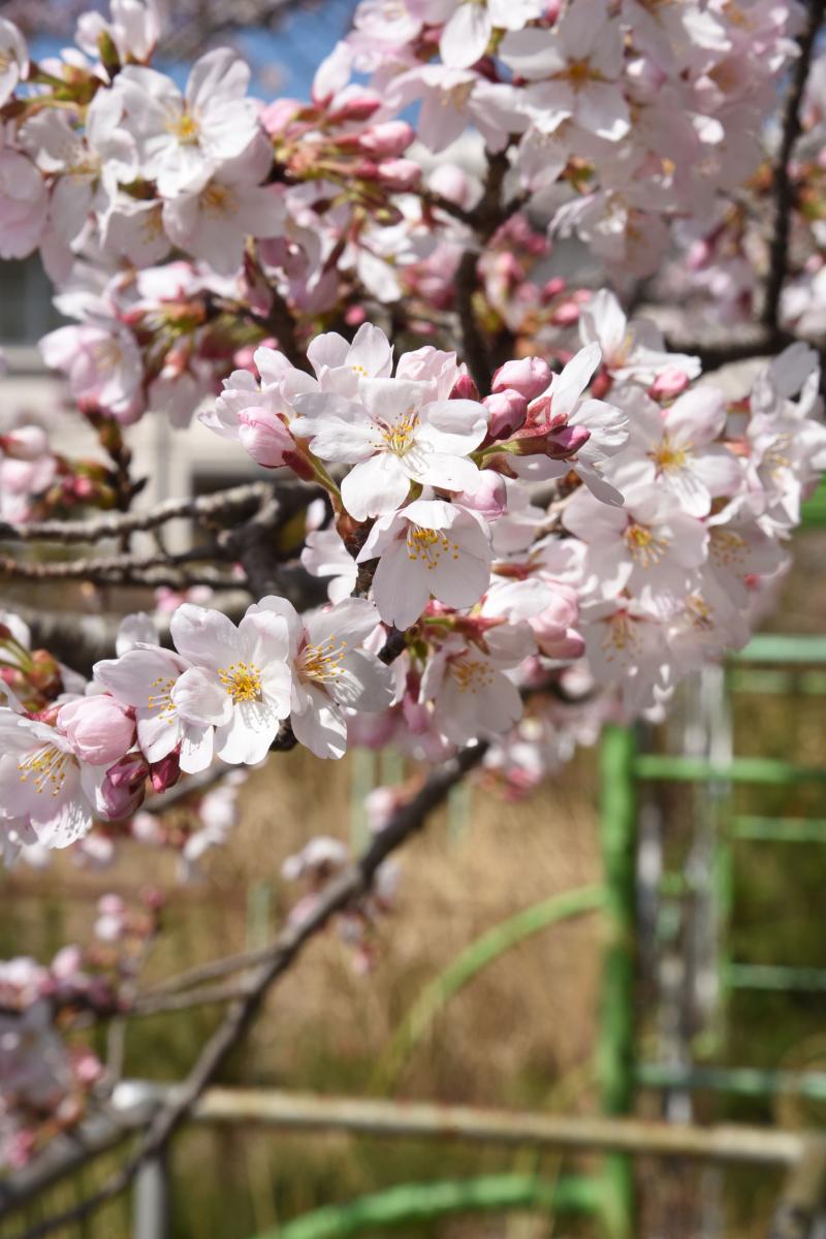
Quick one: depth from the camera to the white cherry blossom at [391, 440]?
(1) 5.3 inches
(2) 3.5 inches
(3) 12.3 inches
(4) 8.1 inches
(3) 12.3 inches
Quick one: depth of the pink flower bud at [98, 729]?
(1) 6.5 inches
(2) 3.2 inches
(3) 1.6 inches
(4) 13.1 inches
(4) 13.1 inches
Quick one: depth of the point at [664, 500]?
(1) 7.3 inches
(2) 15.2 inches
(2) 15.2 inches
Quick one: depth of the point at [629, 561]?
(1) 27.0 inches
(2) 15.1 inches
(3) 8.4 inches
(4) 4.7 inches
(2) 15.1 inches
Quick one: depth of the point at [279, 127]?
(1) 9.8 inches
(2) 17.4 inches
(2) 17.4 inches
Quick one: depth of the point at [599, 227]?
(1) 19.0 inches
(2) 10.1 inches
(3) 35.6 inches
(1) 19.0 inches
